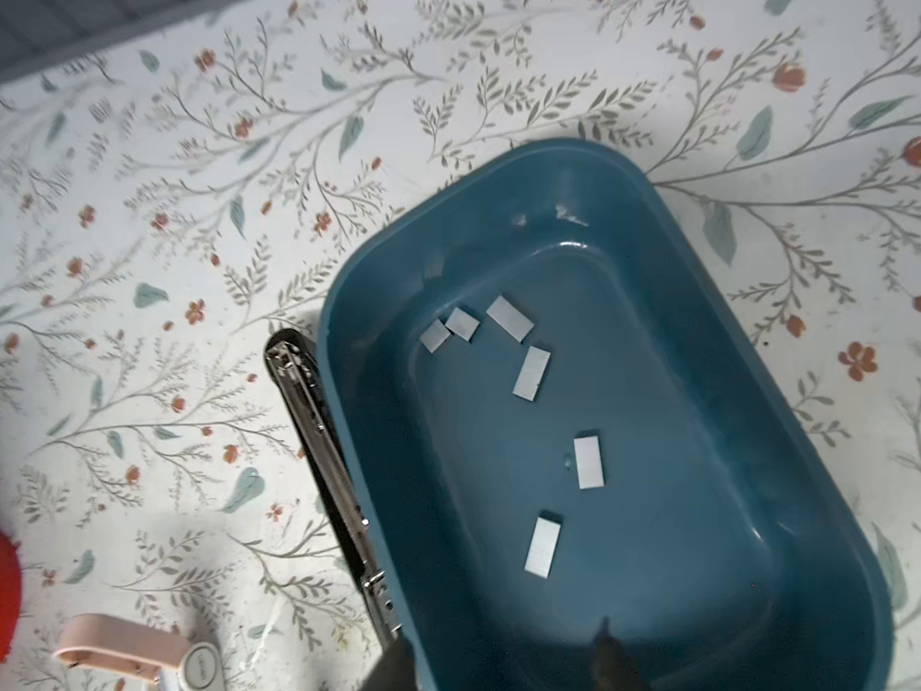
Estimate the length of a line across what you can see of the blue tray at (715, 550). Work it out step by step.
True size ≈ 16.5 cm
Opposite edges: (395, 612), (777, 391)
Size in the image = √((777 − 395)² + (612 − 391)²) = 441 px
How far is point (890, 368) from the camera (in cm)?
21.7
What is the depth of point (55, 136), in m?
0.38
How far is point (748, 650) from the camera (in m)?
0.21
